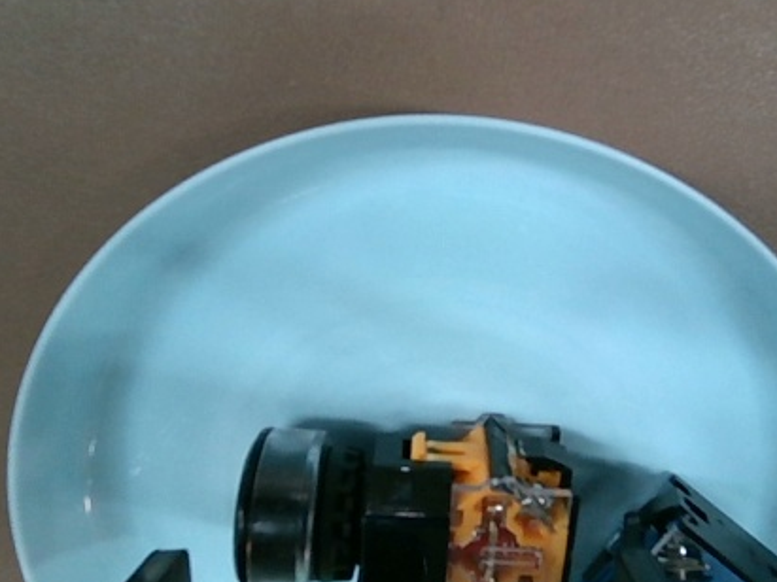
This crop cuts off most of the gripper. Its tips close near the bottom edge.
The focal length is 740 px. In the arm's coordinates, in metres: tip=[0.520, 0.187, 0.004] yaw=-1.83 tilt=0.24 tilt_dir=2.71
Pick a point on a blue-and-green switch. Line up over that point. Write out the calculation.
Blue-and-green switch: at (715, 577)
Spot straight below the gripper: (406, 562)
Offset right in the image ≈ 0.066 m
Offset up in the image ≈ 0.003 m
Image right, in the arm's axes = (cos(yaw), sin(yaw)) = (cos(-1.83), sin(-1.83)) = (-0.256, -0.967)
Image up, in the arm's axes = (-sin(yaw), cos(yaw)) = (0.967, -0.256)
Move = offset right × image right + offset up × image up = 0.066 × (-0.256, -0.967) + 0.003 × (0.967, -0.256) = (-0.014, -0.065) m
Goal = tip + move = (0.520, 0.187) + (-0.014, -0.065) = (0.506, 0.122) m
Distance to move = √((-0.014)² + (-0.065)²) = 0.066 m
Lined up before the move (within 0.02 m)? 0.066 ≥ 0.02, so no
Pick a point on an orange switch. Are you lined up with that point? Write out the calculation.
Orange switch: at (409, 528)
Spot straight below the gripper: (406, 562)
Offset right in the image ≈ 0.003 m
Offset up in the image ≈ 0.019 m
Image right, in the arm's axes = (cos(yaw), sin(yaw)) = (cos(-1.83), sin(-1.83)) = (-0.256, -0.967)
Image up, in the arm's axes = (-sin(yaw), cos(yaw)) = (0.967, -0.256)
Move = offset right × image right + offset up × image up = 0.003 × (-0.256, -0.967) + 0.019 × (0.967, -0.256) = (0.018, -0.008) m
Goal = tip + move = (0.520, 0.187) + (0.018, -0.008) = (0.538, 0.179) m
Distance to move = √(0.018² + (-0.008)²) = 0.01970 m
Lined up (within 0.02 m)? 0.01970 < 0.02, so yes
